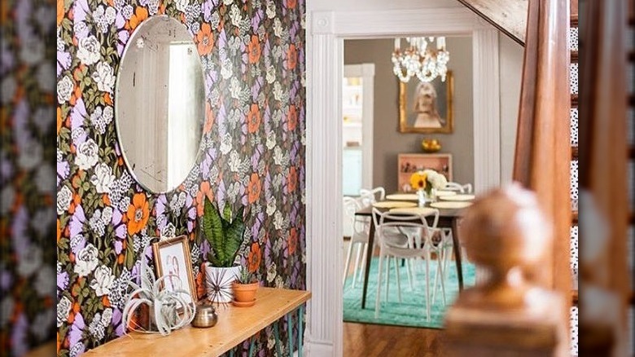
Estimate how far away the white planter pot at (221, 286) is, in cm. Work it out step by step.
Endpoints: (223, 267), (223, 303)
Physical span ≈ 15.4 cm
Apparent span = 303 - 267 = 36 px
Focal length ≈ 670 px
Depth = focal length · physical span / apparent span = 670 · 15.4 / 36 = 286.6 cm
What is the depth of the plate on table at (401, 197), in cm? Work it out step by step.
Endpoints: (385, 196), (418, 197)
Physical span ≈ 33.2 cm
Apparent span = √((418 - 385)² + (197 - 196)²) = 33 px
Depth = focal length · physical span / apparent span = 670 · 33.2 / 33 = 674.1 cm
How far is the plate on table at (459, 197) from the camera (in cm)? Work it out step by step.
Endpoints: (438, 197), (475, 197)
Physical span ≈ 37.6 cm
Apparent span = 475 - 438 = 37 px
Depth = focal length · physical span / apparent span = 670 · 37.6 / 37 = 680.9 cm
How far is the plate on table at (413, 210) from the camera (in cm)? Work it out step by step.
Endpoints: (389, 210), (438, 211)
Physical span ≈ 40.6 cm
Apparent span = √((438 - 389)² + (211 - 210)²) = 49 px
Depth = focal length · physical span / apparent span = 670 · 40.6 / 49 = 555.1 cm
